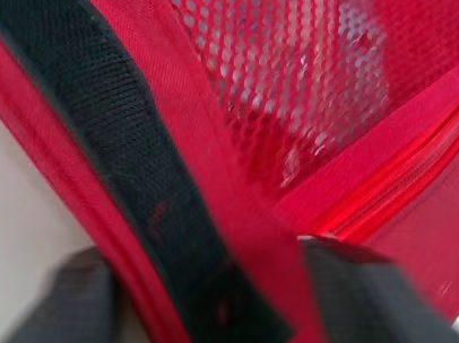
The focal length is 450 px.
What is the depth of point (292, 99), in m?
0.12
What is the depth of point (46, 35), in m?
0.09
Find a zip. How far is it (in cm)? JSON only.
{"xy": [379, 198], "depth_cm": 11.9}
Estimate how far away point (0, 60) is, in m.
0.08
